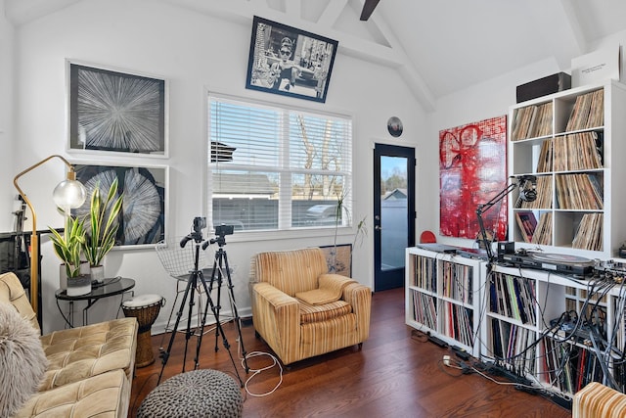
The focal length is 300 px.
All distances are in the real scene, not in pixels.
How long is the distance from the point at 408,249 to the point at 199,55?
3.03m

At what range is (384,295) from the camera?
14.1 ft

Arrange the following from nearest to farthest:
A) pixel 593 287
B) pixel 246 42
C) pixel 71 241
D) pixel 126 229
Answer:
pixel 593 287 → pixel 71 241 → pixel 126 229 → pixel 246 42

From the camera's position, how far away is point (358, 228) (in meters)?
4.21

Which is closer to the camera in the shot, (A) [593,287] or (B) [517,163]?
(A) [593,287]

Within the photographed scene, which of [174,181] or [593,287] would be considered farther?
[174,181]

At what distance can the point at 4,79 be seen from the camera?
7.66ft

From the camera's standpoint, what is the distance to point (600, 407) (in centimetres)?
122

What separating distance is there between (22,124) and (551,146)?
15.2ft

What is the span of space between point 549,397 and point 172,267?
10.6ft

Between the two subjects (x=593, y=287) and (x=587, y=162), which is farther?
(x=587, y=162)

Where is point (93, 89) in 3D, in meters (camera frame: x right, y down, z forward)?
(-2.00, -1.09, 2.74)

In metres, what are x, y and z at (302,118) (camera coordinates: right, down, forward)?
(-0.13, -1.15, 3.86)

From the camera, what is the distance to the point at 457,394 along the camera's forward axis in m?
2.06

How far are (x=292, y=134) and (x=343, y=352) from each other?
2.54 m

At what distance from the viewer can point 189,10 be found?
123 inches

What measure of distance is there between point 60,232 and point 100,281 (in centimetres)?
55

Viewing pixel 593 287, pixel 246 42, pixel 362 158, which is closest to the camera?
pixel 593 287

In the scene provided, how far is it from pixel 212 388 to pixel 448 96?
472cm

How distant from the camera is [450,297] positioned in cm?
276

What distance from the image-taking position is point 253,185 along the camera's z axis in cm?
355

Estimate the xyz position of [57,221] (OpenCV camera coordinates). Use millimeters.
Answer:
(-2255, 112, 2650)

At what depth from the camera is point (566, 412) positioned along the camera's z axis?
1.87 metres
